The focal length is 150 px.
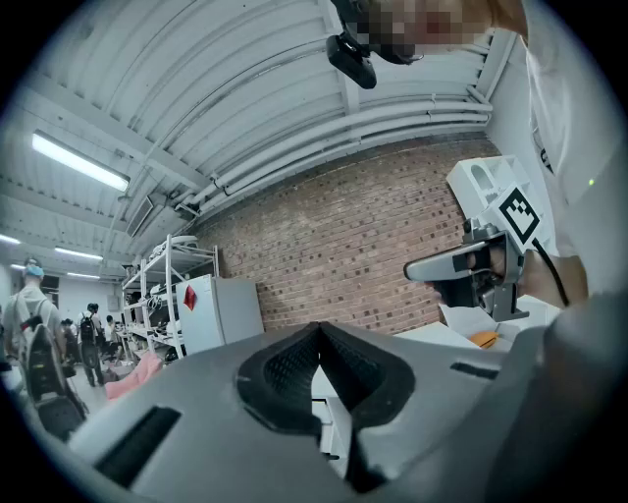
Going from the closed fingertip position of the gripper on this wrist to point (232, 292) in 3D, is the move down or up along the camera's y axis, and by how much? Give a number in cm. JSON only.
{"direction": "down", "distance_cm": 29.0}

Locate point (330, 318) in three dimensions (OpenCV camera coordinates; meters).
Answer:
(0.136, 0.613, 1.231)

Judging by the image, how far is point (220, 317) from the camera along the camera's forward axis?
0.877 meters

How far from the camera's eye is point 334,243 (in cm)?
133.1

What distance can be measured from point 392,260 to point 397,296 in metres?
0.300

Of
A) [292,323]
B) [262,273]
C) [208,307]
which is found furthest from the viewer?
[262,273]

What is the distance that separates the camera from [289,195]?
1546mm

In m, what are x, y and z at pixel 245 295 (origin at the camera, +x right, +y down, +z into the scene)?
(-0.613, 0.408, 1.219)

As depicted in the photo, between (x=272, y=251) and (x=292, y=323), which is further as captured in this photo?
(x=272, y=251)

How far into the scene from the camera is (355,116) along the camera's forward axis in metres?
1.018

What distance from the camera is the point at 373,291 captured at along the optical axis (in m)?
1.172

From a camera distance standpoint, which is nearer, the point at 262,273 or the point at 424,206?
the point at 424,206

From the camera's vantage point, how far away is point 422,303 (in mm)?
1036

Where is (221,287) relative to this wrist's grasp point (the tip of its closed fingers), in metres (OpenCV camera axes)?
(-0.703, 0.230, 0.870)

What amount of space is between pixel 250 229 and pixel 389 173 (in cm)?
159.8

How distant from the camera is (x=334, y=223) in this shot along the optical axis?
4.457ft

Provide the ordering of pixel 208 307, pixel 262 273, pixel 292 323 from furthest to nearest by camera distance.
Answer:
pixel 262 273
pixel 292 323
pixel 208 307

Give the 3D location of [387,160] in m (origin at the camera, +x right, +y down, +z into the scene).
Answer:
(0.752, -0.924, 1.317)

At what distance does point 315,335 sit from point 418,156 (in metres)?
1.896

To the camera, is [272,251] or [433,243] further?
[272,251]

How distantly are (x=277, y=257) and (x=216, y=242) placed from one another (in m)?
0.981

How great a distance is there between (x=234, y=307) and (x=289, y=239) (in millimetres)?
795

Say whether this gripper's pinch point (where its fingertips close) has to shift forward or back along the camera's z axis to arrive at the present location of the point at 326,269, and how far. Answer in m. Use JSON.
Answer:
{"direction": "forward", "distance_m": 1.201}

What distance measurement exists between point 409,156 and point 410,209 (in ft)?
2.102

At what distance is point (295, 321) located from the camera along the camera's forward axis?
4.284ft

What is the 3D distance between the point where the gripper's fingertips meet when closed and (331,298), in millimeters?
1218

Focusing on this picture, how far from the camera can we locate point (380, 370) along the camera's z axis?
0.051 meters
